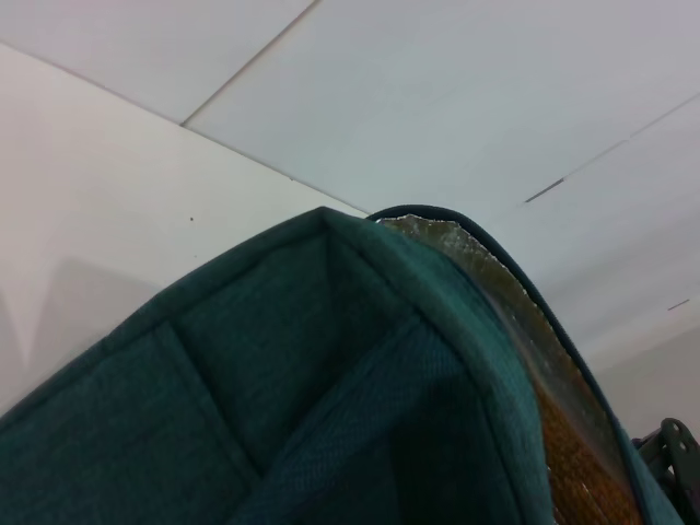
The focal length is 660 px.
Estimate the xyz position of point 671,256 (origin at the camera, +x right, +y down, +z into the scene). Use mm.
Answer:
(489, -14, 1004)

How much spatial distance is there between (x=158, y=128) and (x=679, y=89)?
0.45 metres

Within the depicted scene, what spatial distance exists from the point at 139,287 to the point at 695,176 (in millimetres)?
675

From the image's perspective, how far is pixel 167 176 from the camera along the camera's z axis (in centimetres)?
40.6

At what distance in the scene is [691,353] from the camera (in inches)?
61.83

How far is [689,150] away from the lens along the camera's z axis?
0.71 m

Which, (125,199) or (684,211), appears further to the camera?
(684,211)

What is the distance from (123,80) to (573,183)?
47.1 centimetres

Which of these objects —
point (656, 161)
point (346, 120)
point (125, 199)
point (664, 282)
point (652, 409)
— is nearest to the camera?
point (125, 199)

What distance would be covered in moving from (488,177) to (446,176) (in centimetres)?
5.0

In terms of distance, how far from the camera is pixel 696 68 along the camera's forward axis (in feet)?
1.88

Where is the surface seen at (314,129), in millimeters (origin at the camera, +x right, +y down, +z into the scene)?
(-21, -100, 486)

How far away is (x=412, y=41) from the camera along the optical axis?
439mm

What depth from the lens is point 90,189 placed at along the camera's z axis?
13.68 inches

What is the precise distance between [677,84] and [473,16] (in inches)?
10.09

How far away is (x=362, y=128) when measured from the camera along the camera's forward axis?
19.76 inches

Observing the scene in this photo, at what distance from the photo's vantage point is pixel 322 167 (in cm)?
53.0

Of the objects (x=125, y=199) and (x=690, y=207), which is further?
(x=690, y=207)

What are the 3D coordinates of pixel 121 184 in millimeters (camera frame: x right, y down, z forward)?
(-121, -45, 369)

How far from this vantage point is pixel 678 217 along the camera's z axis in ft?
2.85

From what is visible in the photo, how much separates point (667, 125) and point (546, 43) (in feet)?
0.77

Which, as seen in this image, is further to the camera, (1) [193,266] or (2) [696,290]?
(2) [696,290]

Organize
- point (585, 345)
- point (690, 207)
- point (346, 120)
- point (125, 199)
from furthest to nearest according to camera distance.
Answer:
point (585, 345) > point (690, 207) > point (346, 120) > point (125, 199)
